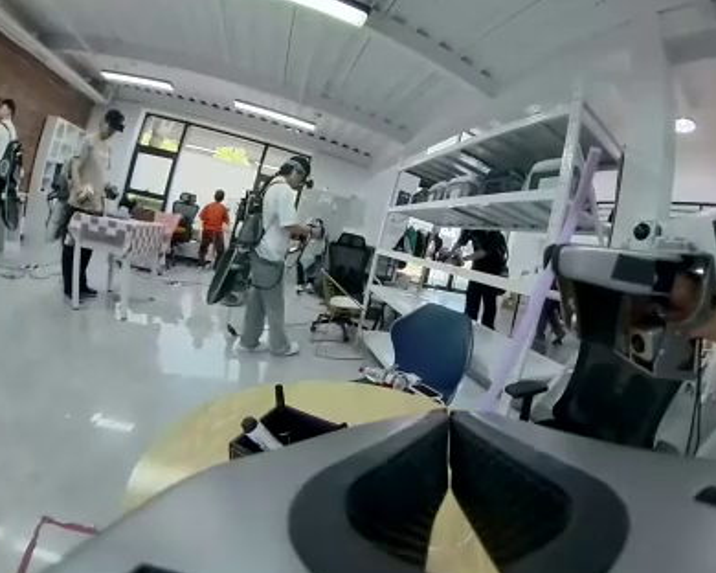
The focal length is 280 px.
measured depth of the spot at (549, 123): 40.7 in
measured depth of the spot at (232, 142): 195.3 in
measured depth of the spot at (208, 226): 186.3 in
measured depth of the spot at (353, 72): 110.2 in
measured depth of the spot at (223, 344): 98.4 in
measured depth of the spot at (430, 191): 88.0 in
